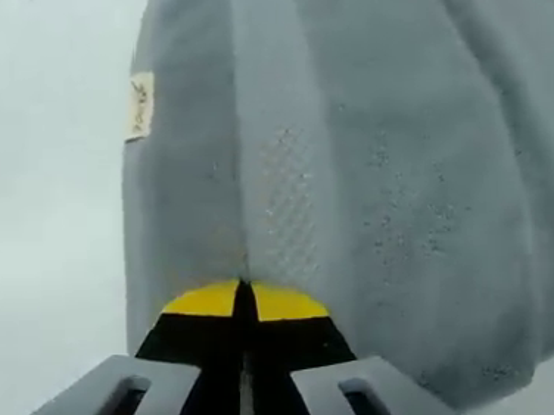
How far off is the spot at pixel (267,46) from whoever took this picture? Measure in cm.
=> 15.6 cm.
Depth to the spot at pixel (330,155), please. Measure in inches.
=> 5.3 in.
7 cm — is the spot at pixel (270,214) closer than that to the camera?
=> No.
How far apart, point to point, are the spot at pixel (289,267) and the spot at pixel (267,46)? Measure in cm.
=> 11.7 cm.
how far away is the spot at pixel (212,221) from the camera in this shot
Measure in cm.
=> 14.0 cm.
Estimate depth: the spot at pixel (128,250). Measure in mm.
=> 157 mm.
